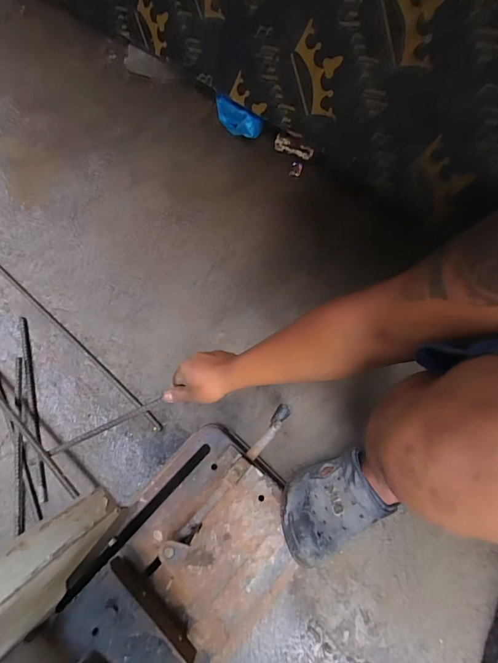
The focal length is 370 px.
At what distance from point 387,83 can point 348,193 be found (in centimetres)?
19.0

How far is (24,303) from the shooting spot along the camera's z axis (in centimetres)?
76.8

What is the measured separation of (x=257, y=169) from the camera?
2.890 feet

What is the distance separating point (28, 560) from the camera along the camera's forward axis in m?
0.233

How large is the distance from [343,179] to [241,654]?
34.16 inches

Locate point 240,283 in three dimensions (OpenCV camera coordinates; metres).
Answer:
(-0.019, -0.102, 0.789)

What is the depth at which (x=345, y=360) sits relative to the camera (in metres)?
0.426

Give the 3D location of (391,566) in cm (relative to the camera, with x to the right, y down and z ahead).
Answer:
(23.9, 39.6, 61.9)

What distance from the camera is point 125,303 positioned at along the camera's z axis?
0.772 m

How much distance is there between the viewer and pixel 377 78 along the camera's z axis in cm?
65.5

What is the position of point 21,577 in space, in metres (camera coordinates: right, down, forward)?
(-0.139, 0.150, 0.225)

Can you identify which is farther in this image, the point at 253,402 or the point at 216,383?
the point at 253,402

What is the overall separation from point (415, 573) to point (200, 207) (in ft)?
2.709

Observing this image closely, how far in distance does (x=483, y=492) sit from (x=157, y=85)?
3.599 feet

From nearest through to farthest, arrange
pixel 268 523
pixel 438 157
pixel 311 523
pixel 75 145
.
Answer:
pixel 311 523, pixel 268 523, pixel 438 157, pixel 75 145

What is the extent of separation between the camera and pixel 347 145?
0.732m

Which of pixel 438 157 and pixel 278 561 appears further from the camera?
pixel 438 157

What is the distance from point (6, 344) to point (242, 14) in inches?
32.24

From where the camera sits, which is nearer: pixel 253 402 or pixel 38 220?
pixel 253 402

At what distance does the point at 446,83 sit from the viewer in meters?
0.608

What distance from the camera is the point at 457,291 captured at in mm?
289

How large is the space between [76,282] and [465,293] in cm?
73.8

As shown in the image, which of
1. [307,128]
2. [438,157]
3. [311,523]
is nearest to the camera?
[311,523]
